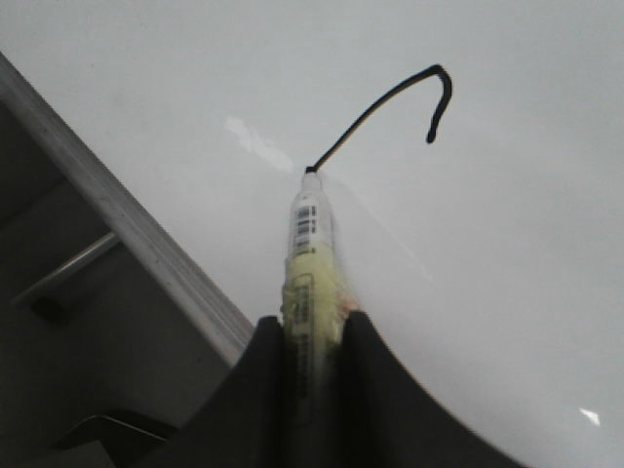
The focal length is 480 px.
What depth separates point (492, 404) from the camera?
0.162 metres

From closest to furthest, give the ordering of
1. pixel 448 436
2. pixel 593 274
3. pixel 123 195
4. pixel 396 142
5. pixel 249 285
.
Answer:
pixel 448 436, pixel 593 274, pixel 396 142, pixel 249 285, pixel 123 195

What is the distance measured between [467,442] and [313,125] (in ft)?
0.467

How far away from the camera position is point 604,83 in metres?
0.152

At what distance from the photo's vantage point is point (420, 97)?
0.568 feet

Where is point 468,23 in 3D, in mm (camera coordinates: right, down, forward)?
(54, -71, 170)

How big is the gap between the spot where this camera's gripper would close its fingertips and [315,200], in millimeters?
65

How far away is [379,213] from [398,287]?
0.028 meters

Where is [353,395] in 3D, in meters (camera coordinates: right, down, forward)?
(0.007, 0.033, 0.091)

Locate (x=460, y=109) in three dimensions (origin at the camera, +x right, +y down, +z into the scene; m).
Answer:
(0.050, -0.040, 0.167)

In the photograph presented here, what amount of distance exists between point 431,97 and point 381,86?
0.019 metres

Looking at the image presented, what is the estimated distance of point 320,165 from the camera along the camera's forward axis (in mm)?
188

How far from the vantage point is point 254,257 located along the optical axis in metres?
0.201

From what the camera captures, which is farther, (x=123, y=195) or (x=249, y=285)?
(x=123, y=195)

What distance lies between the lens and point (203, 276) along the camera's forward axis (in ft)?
0.693

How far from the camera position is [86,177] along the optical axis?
0.786 ft

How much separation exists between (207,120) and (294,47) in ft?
0.164

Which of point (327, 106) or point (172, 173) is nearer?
point (327, 106)

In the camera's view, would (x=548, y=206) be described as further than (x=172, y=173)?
No

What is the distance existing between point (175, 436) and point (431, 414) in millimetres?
38

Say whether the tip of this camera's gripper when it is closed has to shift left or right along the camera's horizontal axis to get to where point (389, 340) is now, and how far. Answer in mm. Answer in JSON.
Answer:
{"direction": "right", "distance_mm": 27}

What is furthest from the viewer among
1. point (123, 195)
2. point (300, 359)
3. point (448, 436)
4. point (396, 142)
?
point (123, 195)

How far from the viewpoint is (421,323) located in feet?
0.563

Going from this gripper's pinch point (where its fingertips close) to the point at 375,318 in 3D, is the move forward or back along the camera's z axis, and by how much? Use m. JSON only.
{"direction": "forward", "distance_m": 0.062}

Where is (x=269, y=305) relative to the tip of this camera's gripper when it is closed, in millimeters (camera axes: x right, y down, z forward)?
(-20, 2, 81)

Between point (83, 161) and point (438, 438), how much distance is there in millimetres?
230

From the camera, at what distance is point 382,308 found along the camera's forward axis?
17.8 centimetres
